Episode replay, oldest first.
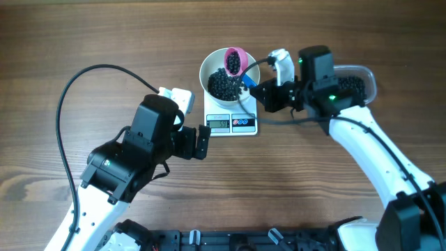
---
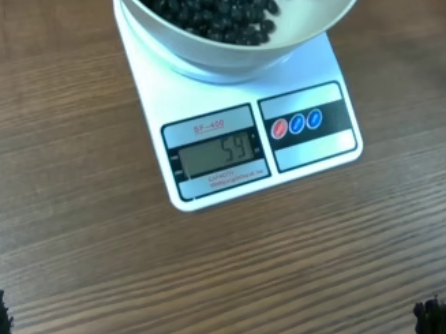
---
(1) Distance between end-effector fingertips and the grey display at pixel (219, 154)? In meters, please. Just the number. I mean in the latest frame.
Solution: 0.222
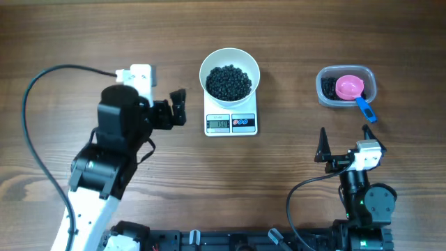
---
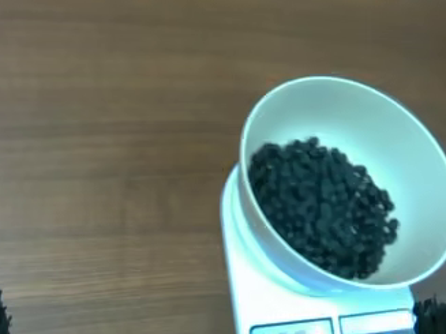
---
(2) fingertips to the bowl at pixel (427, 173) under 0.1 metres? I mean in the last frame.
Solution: Nope.
